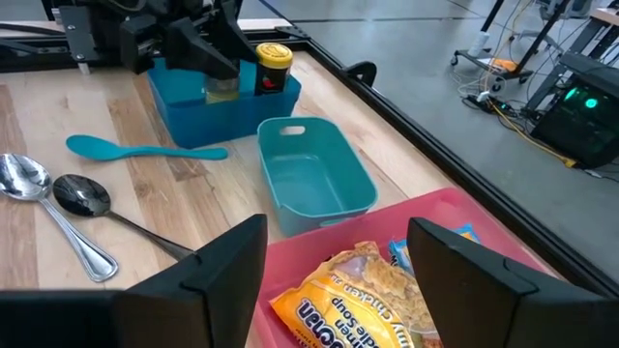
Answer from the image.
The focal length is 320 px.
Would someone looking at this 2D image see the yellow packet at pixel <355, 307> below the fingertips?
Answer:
Yes.
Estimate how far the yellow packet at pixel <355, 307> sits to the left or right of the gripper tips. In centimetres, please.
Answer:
2.6 centimetres to the right.
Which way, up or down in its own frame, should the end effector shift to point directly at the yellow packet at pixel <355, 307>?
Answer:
Down.
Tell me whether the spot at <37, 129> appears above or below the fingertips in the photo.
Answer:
Above.
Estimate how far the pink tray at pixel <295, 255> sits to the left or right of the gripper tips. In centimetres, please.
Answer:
2.3 centimetres to the left.
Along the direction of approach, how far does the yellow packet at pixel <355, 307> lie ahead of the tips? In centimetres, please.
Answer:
About 10.5 centimetres.
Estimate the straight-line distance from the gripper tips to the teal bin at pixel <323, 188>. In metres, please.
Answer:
About 0.291 metres.
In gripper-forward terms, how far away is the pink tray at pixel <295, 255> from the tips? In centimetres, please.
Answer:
About 13.9 centimetres.
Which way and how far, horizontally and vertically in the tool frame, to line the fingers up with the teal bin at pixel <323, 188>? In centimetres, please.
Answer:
0.6 centimetres to the right / 10.1 centimetres down.
